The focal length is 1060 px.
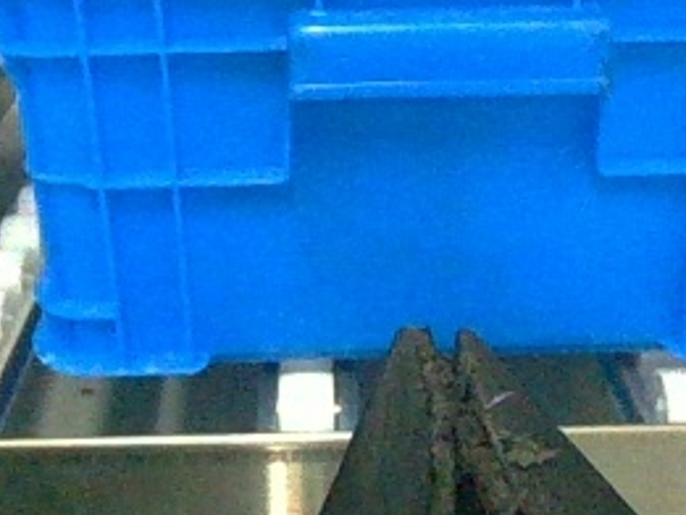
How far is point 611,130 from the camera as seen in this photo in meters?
0.365

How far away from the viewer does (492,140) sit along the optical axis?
14.37 inches

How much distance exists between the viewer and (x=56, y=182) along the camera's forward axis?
368 millimetres

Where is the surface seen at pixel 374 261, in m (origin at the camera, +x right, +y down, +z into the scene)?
(0.011, 0.001, 0.391)

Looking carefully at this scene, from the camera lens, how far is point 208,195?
374mm

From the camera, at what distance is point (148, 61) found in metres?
0.345

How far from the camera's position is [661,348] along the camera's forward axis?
0.421 meters

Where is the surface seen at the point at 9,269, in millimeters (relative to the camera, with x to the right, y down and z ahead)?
(-159, 5, 501)

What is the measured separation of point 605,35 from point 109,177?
175mm

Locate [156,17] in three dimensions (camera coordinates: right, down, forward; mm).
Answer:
(-60, -78, 334)

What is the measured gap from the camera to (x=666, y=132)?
0.367m

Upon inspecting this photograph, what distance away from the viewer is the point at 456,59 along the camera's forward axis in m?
0.334

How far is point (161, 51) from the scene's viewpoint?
341mm

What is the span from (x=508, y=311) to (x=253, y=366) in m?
0.102
